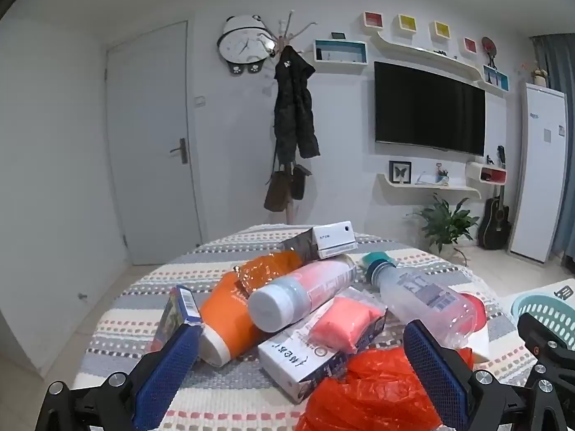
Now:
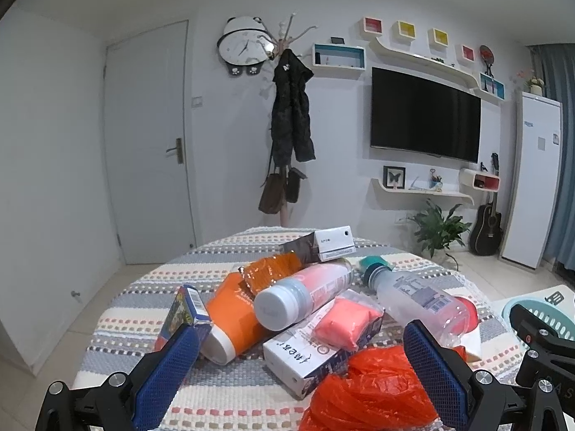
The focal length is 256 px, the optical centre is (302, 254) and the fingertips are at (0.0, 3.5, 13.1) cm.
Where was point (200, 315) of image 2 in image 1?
[190, 317]
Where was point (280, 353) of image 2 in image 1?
[275, 356]
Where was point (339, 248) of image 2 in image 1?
[339, 244]
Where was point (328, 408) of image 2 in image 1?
[324, 414]
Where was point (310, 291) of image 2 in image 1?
[307, 290]
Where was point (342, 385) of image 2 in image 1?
[338, 390]
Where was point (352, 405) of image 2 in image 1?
[349, 411]
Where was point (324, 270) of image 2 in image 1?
[324, 268]
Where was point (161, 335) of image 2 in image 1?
[156, 336]
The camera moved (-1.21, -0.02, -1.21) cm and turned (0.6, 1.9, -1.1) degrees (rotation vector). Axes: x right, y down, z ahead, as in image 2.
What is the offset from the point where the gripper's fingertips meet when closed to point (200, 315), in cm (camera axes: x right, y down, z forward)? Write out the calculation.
In image 1: (190, 317)
Lens distortion: too large to triangulate
Depth ≈ 19.3 cm
Right of the camera ≈ -8.4 cm
Down from the camera ≈ 5.0 cm
Offset = (right, down, depth) - fingertips = (-8.4, 5.0, 19.3) - (0.0, 3.5, 13.1) = (-8.4, 1.5, 6.2) cm
Is that point where the fingertips would close? no
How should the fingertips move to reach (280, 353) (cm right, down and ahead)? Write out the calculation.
In image 1: (275, 356)
Lens distortion: small
With the camera's turn undone = (275, 356) rotated by (-0.6, -1.9, 1.1) degrees = (264, 359)
Parallax in x = 264 - 280 = -16 px
Pixels from centre = 264 - 302 = -38 px
Depth = (focal length · move right - pixels from centre · move ahead) / parallax = (256 · (-1.21) - (-38) · (-1.21)) / (-16) = (-309.76 - 45.98) / (-16) = -355.74 / (-16) = 22.2 cm
Right of the camera ≈ -2.0 cm
Down from the camera ≈ 9.1 cm
Offset = (right, down, depth) - fingertips = (-2.0, 9.1, 22.2) - (0.0, 3.5, 13.1) = (-2.0, 5.6, 9.1) cm
Is that point where the fingertips would close? no
